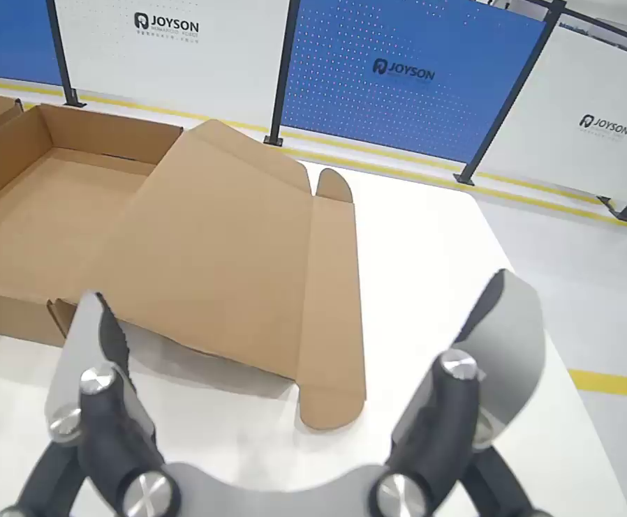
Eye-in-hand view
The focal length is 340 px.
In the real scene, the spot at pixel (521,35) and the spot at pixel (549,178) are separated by 1.10 m, point to point.
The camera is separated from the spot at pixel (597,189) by 2.71 m.
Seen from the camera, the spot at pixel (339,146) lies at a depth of 2.58 m.
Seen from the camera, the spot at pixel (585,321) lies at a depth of 1.72 m.
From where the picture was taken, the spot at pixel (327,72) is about 2.23 m away.
